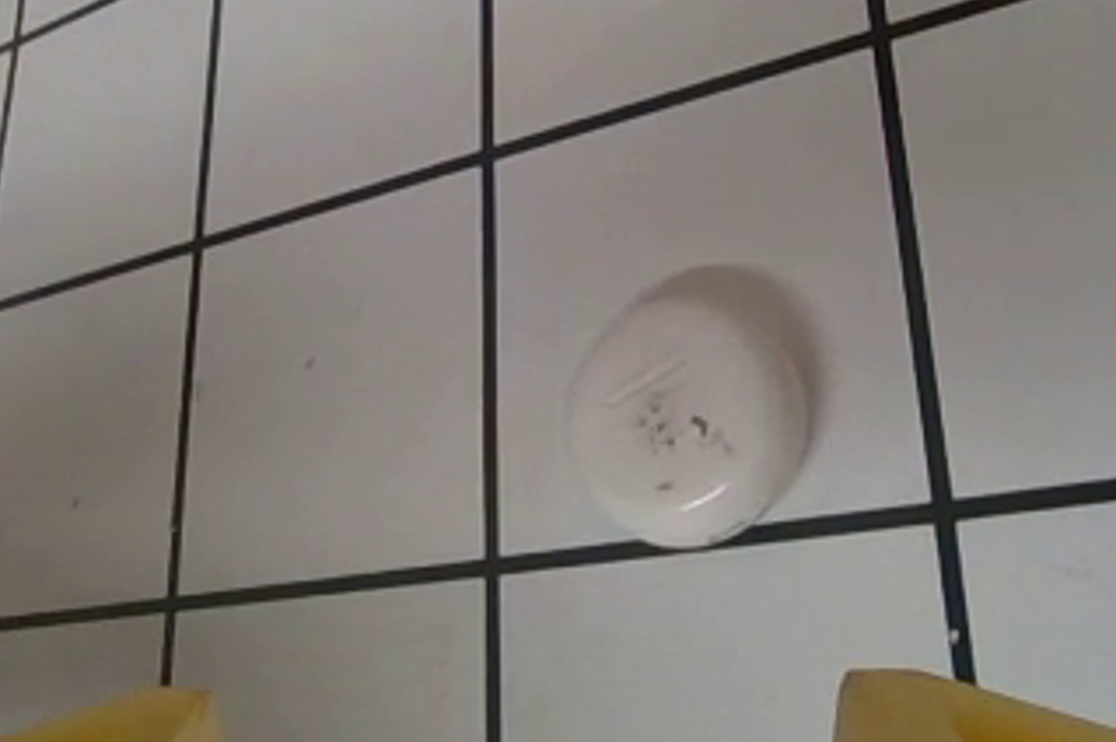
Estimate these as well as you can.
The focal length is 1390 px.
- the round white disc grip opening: 2 inches
